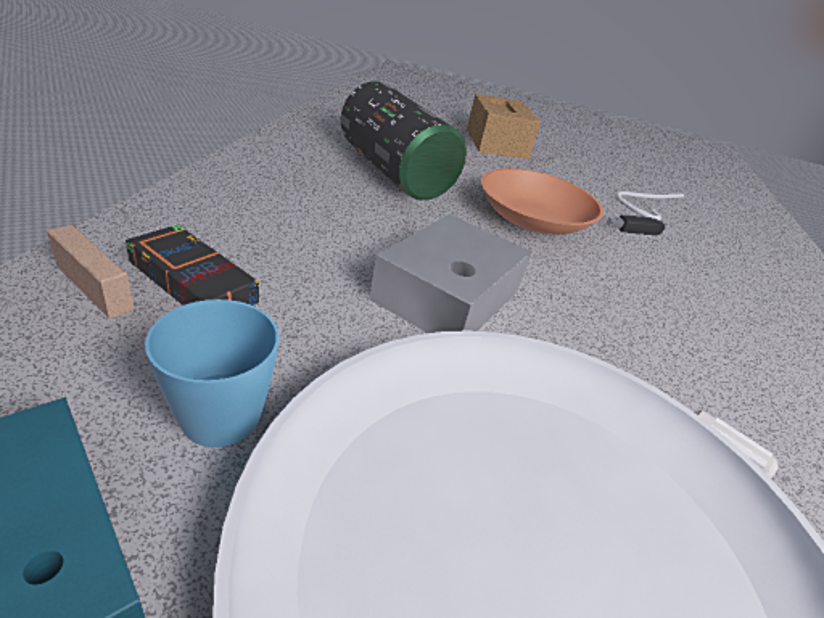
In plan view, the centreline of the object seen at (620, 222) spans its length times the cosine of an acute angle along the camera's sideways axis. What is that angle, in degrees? 8 deg
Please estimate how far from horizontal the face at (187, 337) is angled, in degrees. 82 deg
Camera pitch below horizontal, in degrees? 36 deg
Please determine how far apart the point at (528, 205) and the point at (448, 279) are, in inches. 8.4 in
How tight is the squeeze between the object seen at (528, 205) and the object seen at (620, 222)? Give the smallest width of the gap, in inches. 0.9 in
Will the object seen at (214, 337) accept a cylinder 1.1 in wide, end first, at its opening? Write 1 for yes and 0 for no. 1
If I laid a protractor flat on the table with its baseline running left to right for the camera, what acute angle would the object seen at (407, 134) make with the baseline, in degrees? 59 deg
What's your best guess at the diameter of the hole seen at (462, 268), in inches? 0.6 in
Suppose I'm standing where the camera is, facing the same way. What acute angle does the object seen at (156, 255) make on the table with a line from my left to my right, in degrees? 38 deg
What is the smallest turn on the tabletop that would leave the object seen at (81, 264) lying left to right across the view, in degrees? 40 deg
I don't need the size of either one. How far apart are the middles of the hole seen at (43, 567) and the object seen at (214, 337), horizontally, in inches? 3.4 in
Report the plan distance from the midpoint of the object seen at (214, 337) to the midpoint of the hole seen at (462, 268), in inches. 5.9 in
